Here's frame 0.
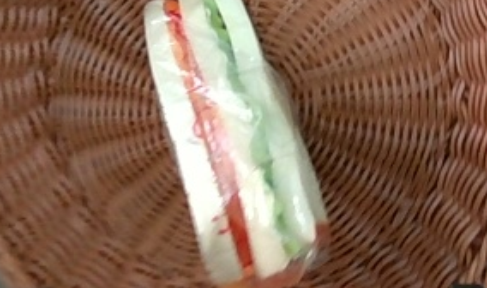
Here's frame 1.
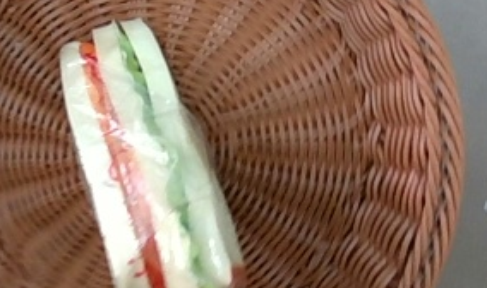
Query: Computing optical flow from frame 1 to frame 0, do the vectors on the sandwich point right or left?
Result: right
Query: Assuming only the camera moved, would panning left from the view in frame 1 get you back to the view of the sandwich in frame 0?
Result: yes
